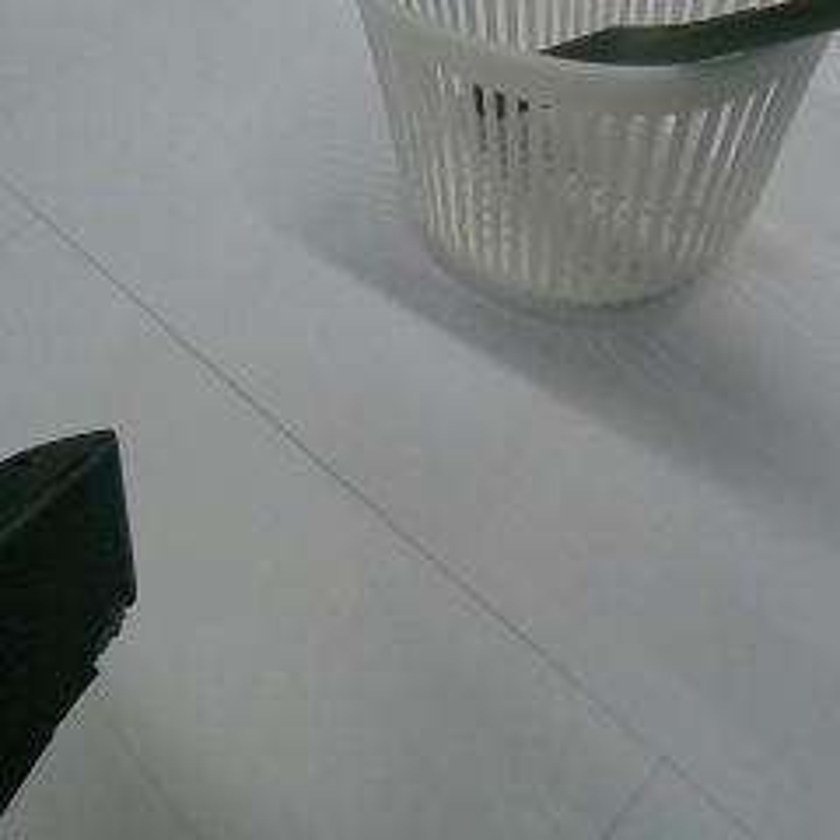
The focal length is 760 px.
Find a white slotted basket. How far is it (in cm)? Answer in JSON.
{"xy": [586, 166], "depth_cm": 20.0}
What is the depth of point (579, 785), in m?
0.186
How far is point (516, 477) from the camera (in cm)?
22.9
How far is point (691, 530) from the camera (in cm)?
21.5
